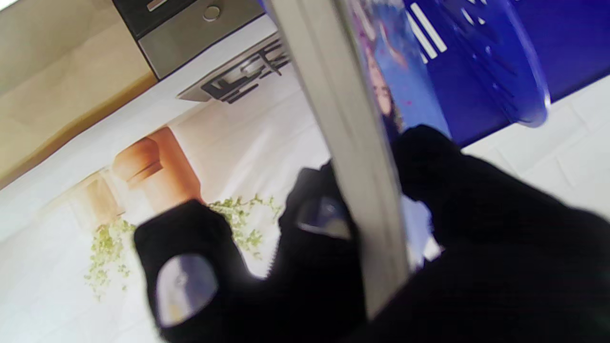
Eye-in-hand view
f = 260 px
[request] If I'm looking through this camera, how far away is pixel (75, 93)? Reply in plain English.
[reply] Roughly 36.5 centimetres from the viewpoint.
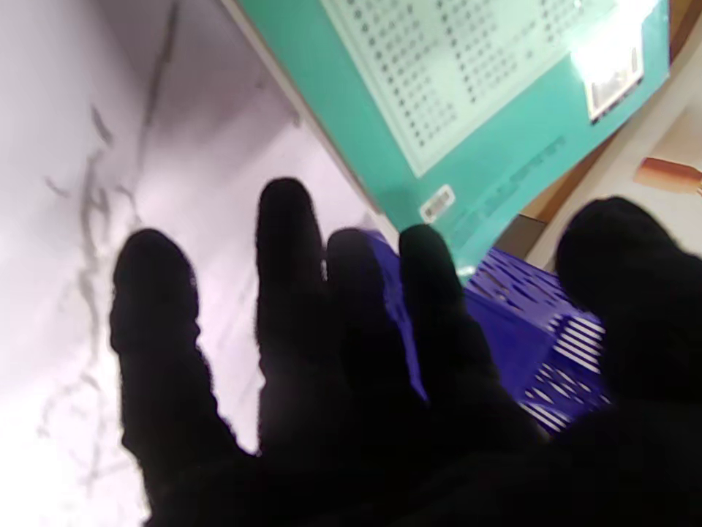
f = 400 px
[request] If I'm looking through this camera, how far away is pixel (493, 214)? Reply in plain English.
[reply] Roughly 17.2 centimetres from the viewpoint.
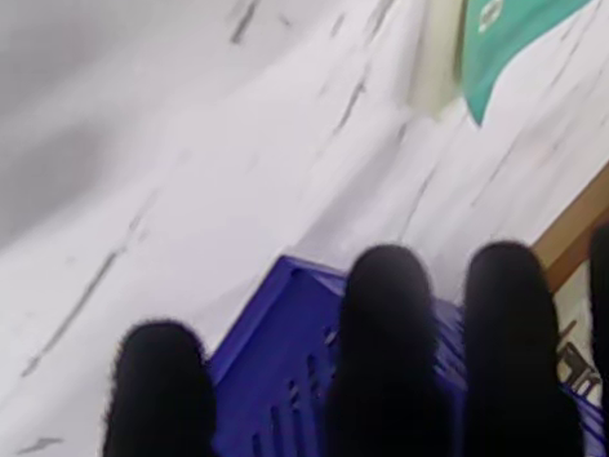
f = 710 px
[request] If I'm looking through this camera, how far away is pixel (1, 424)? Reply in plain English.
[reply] Roughly 19.1 centimetres from the viewpoint.
